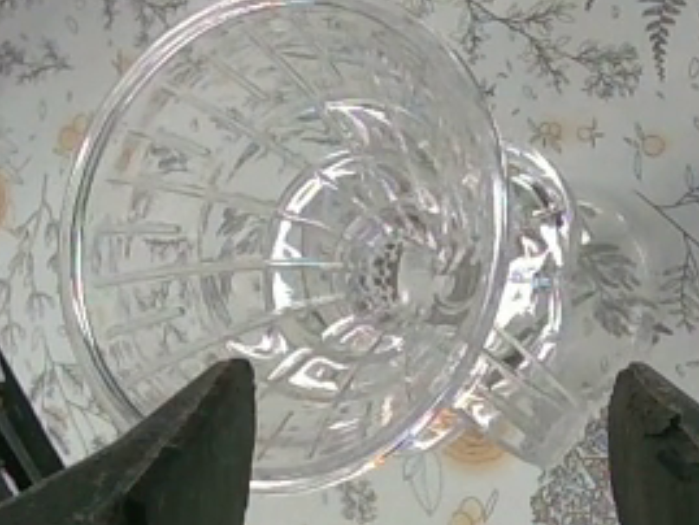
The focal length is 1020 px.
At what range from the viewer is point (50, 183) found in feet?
1.707

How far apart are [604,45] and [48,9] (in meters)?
0.292

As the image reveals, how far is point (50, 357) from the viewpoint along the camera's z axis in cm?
50.8

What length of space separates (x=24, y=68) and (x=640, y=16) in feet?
1.034

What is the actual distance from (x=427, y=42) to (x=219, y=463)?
10.9 cm

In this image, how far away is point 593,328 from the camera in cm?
38.7

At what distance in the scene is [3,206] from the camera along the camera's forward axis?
1.749ft

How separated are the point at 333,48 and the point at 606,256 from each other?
195mm

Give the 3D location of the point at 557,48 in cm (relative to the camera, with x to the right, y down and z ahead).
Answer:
(8.4, -8.7, 40.6)

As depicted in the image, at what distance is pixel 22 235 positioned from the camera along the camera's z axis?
52.6 centimetres

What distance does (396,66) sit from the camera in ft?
0.718

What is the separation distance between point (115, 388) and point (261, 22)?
88 millimetres

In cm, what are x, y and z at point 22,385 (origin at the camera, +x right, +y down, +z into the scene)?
(-15.9, 6.1, 51.4)

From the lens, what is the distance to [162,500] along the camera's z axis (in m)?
0.102

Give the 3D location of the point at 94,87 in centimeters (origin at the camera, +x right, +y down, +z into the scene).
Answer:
(-12.4, -8.6, 51.4)

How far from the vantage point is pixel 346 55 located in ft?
0.750

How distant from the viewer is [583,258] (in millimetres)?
392

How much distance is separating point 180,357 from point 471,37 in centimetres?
23.6
